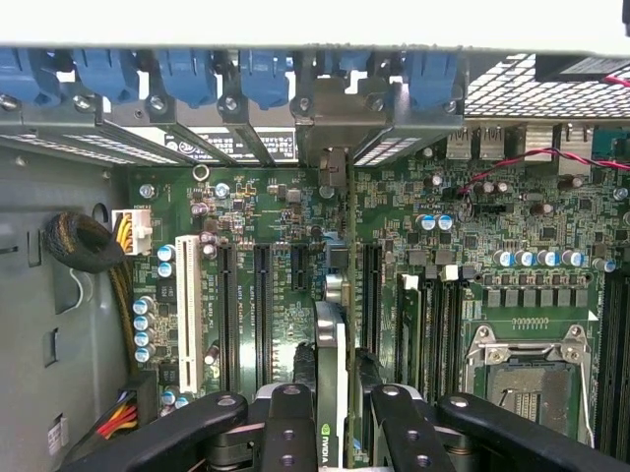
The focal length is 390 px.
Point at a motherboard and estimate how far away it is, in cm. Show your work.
Pixel: (469, 290)
Edges: (133, 262), (606, 296)
Span in pixels = sqrt((606 - 133)^2 + (296 - 262)^2) = 474 px
Actual span: about 27.6 cm
Distance from the camera = focal length * actual span / span in pixels = 390 * 27.6 / 474 = 22.7 cm
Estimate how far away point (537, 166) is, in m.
0.20
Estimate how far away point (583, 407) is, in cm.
23.2
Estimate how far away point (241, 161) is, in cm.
20.5
